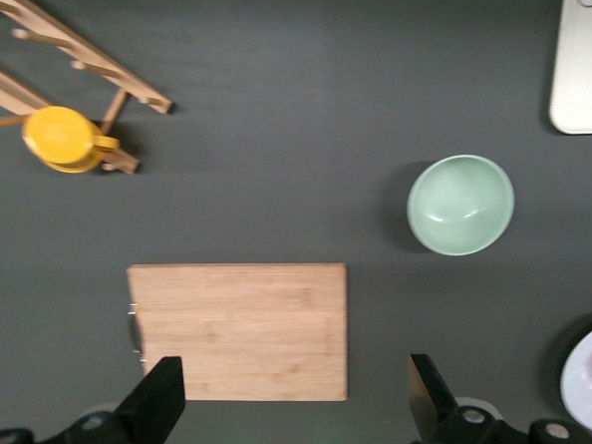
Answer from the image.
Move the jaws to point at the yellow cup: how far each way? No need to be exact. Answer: left 30cm, then up 15cm
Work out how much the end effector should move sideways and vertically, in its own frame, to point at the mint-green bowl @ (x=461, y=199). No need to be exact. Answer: right 21cm, then up 8cm
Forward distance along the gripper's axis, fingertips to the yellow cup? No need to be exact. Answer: approx. 30cm
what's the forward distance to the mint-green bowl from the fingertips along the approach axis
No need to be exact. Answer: approx. 39cm
